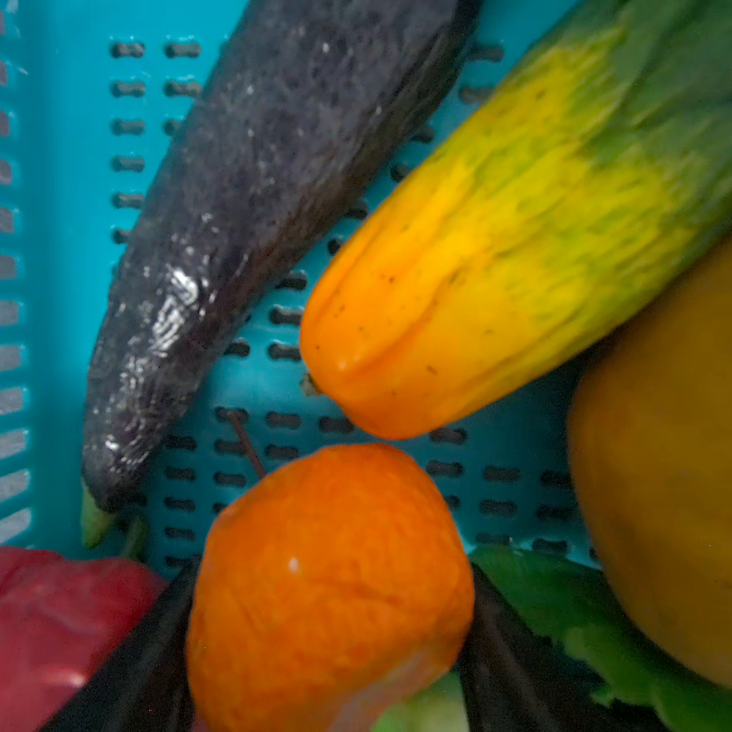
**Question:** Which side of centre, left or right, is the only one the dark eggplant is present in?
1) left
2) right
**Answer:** 1)

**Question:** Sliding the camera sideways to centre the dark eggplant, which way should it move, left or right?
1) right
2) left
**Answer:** 2)

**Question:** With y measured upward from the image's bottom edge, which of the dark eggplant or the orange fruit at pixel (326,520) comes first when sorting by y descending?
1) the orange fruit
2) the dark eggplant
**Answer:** 2)

